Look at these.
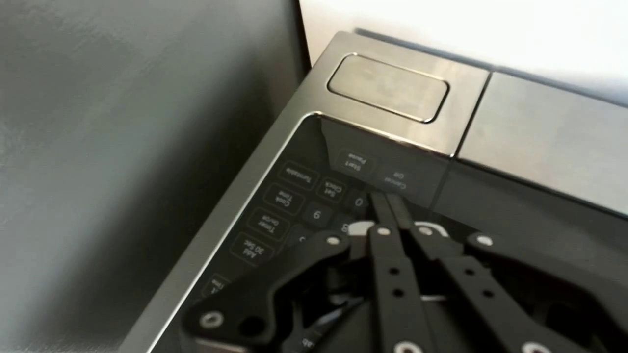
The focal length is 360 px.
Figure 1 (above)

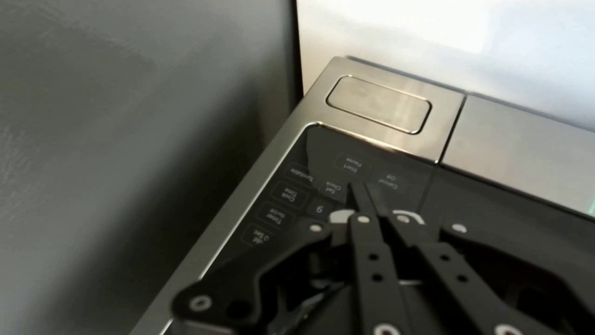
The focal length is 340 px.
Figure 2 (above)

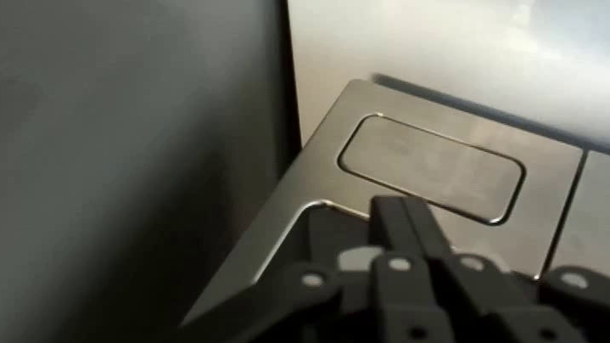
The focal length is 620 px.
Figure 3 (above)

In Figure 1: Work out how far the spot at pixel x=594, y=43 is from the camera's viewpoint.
175 mm.
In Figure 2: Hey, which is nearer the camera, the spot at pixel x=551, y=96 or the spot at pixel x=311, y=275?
The spot at pixel x=311, y=275.
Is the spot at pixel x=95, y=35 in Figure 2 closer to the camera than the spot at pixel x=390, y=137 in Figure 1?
Yes.
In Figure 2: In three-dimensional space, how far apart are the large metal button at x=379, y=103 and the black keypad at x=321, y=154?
55 mm.
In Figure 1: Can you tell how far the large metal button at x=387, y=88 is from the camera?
204 mm.
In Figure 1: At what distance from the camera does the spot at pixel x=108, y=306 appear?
251 mm.
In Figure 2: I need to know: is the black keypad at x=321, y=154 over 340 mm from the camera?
No.
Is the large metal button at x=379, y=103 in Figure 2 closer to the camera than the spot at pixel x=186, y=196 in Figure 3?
Yes.
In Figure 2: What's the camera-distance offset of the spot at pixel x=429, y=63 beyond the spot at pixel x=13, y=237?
70 mm.
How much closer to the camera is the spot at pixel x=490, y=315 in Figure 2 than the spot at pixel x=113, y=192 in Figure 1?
137 mm.
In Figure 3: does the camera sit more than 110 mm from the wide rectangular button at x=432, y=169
Yes.
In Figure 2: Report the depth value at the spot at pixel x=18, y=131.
147 mm.
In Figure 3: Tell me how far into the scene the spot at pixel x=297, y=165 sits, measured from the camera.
238 mm.
